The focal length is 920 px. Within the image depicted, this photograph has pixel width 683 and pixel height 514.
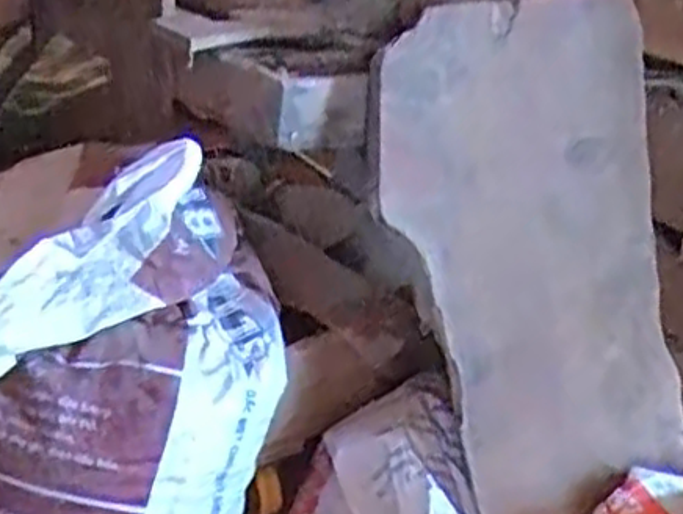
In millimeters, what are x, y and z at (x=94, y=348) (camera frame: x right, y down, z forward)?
(-222, 82, 816)

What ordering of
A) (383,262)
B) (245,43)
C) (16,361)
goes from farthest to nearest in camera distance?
(383,262) → (245,43) → (16,361)

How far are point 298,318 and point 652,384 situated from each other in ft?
1.227

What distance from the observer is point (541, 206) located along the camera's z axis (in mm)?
902

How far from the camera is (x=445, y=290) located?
0.902 meters

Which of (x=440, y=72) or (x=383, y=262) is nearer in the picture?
(x=440, y=72)

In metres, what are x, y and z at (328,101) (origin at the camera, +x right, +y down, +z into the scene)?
(-0.013, -0.146, 0.863)

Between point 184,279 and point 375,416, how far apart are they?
290 mm

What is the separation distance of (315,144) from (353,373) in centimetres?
28.7

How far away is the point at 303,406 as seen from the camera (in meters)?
1.031

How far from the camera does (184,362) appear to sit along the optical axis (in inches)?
32.97

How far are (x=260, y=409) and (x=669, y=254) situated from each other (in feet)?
1.761

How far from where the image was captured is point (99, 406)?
80.9 cm

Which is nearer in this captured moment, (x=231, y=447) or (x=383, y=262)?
(x=231, y=447)

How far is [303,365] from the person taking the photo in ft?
3.355

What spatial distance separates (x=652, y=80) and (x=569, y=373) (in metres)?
0.381

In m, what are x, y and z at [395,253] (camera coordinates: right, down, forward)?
(0.062, -0.004, 1.052)

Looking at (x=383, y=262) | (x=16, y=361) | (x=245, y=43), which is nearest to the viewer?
(x=16, y=361)

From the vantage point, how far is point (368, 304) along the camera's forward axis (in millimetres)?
1042

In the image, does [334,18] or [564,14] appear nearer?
[564,14]

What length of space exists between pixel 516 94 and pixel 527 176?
0.259ft

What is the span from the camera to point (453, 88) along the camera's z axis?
2.816 ft

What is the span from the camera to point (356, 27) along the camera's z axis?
3.228 feet
